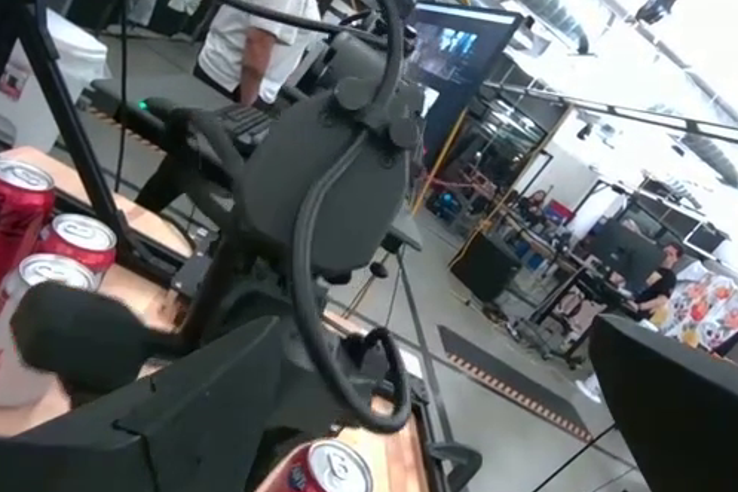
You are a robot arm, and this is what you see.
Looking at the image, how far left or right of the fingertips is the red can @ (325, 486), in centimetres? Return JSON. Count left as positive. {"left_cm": 5.7}
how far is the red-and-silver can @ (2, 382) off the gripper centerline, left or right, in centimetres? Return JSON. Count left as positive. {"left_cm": 33.0}
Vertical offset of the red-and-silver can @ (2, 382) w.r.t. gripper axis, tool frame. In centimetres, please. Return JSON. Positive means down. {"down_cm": 18.0}
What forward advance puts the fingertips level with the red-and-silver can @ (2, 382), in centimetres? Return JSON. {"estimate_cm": 22.6}
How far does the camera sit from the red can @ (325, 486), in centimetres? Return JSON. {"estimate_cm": 31.4}
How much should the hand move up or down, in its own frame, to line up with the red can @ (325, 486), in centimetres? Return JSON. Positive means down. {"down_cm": 20.1}
